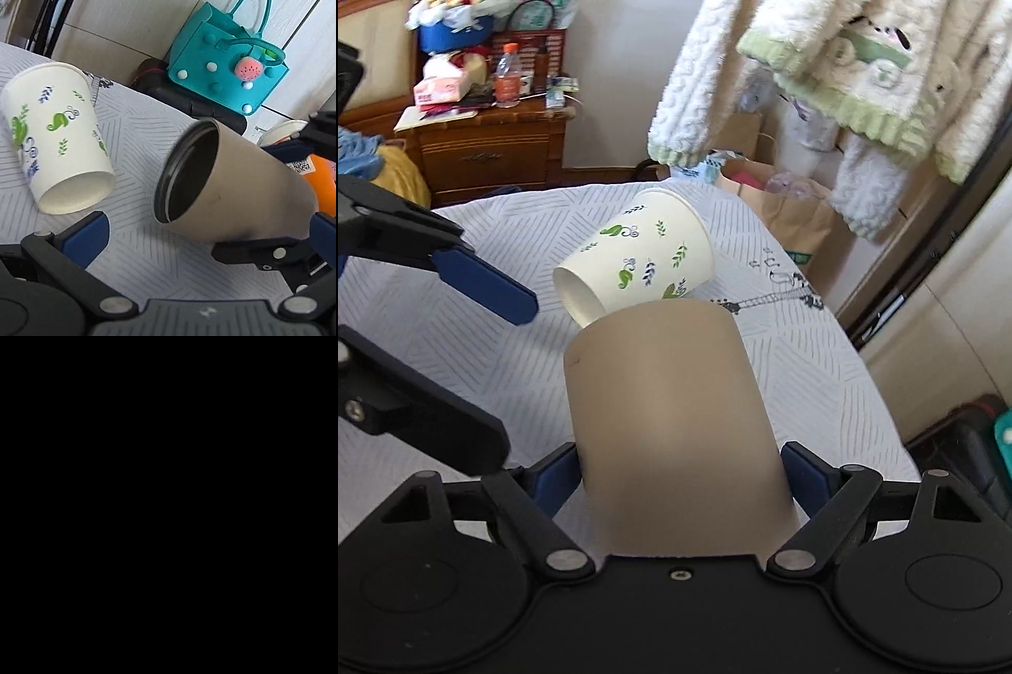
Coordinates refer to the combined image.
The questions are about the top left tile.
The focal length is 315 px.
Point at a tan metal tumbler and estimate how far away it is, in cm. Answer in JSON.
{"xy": [236, 189], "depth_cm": 16.8}
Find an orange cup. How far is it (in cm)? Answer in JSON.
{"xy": [324, 180], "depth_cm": 30.1}
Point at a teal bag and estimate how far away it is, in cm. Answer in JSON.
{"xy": [228, 71], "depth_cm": 80.7}
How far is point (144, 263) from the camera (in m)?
0.19
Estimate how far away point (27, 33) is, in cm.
100.1
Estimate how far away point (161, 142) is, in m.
0.30
